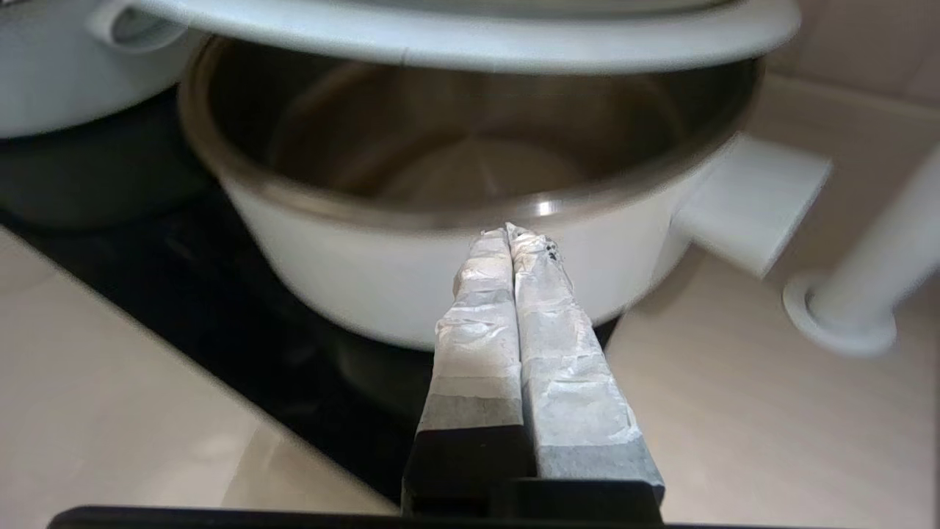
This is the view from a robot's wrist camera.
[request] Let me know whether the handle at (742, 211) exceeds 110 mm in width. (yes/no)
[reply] no
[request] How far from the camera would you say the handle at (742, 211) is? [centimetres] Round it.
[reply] roughly 21 cm
